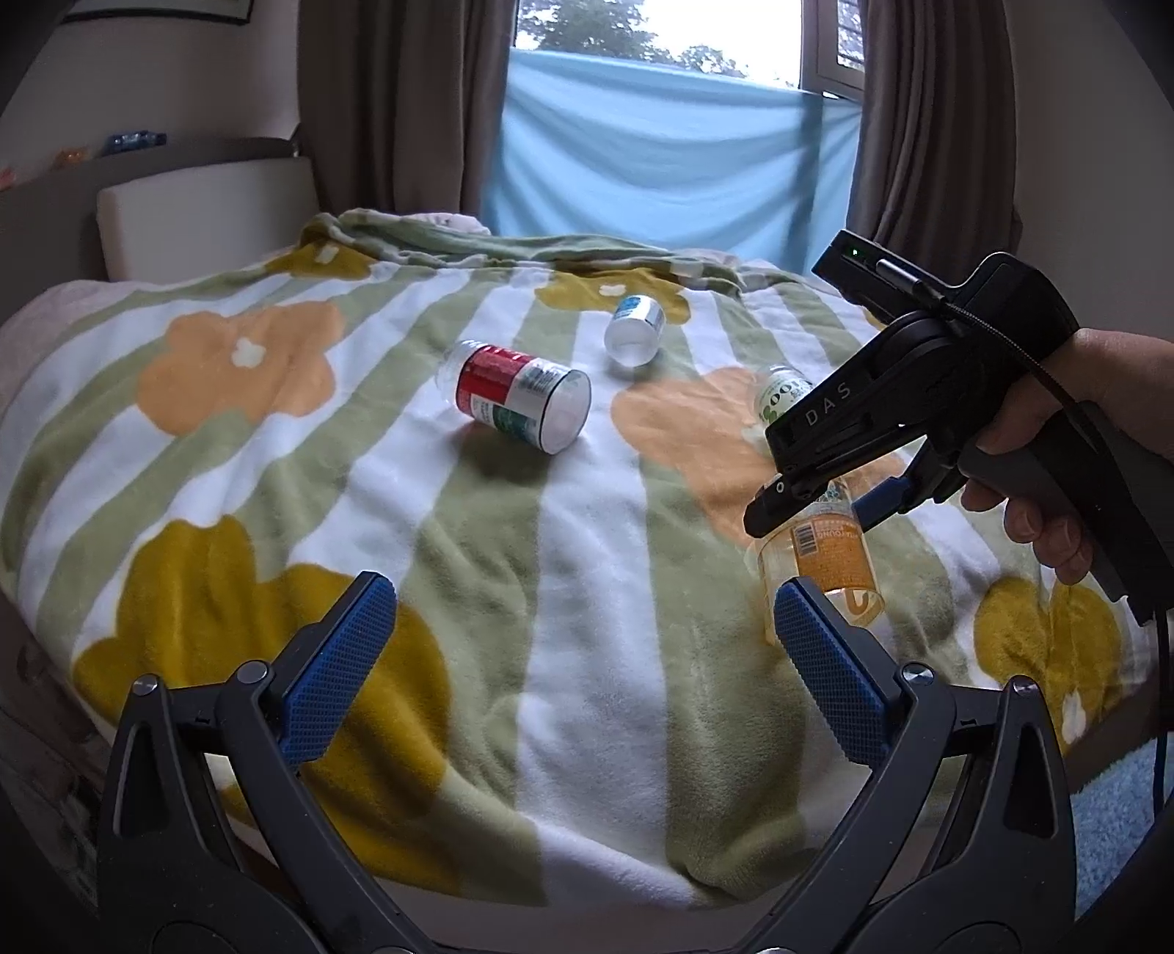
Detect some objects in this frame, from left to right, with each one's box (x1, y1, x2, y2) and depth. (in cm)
- striped floral blanket: [0, 211, 1151, 907], 18.7 cm
- clear jar with red label: [435, 341, 591, 454], 31.5 cm
- blue cloth: [481, 49, 861, 272], 107.8 cm
- small white bottle: [604, 295, 666, 368], 48.5 cm

